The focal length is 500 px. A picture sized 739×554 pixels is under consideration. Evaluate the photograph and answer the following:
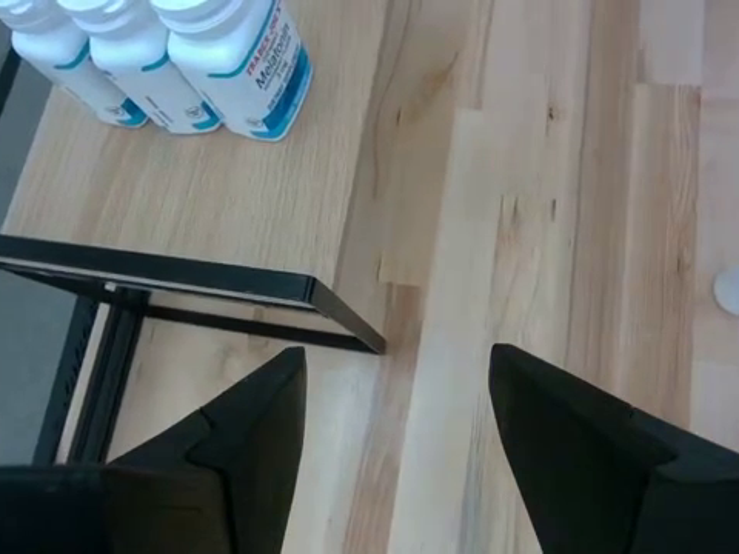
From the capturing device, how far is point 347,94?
25.3 cm

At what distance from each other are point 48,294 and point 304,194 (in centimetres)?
152.6

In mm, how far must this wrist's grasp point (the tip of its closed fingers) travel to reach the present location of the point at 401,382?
252

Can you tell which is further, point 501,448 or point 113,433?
point 113,433

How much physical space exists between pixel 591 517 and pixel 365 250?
12.75 inches

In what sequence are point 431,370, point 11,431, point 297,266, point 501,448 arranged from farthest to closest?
point 11,431 > point 431,370 > point 501,448 > point 297,266

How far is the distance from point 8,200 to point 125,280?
1.71m

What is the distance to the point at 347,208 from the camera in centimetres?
23.6

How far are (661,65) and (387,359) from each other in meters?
0.30

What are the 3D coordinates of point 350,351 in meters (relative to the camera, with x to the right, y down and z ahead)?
(-0.015, 0.055, 0.368)

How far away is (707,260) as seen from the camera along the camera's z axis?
0.34 m

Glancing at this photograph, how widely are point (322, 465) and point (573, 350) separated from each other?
0.19 metres

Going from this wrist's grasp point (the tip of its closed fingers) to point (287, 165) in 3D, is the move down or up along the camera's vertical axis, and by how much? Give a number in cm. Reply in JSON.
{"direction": "up", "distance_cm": 7.6}

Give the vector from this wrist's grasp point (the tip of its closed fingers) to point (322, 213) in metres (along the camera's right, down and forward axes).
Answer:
(-0.029, -0.051, 0.128)

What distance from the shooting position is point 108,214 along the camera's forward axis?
25.8 centimetres

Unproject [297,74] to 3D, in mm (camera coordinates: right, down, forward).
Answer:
(-35, -98, 241)

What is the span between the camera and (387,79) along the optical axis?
424 mm

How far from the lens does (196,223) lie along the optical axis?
0.811ft

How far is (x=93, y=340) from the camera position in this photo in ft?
1.26

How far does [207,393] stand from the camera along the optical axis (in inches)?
14.88

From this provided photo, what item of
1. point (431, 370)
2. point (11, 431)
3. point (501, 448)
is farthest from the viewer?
point (11, 431)

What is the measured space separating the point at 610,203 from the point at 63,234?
35.3cm

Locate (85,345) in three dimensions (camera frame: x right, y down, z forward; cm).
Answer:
(-22.6, 5.4, 38.5)

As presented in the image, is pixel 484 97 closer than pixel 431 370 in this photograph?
No

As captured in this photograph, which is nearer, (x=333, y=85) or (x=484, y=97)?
(x=333, y=85)

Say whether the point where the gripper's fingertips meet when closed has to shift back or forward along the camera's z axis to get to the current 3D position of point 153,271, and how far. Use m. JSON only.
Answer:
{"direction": "forward", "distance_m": 0.097}

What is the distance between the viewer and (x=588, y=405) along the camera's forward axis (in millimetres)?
76
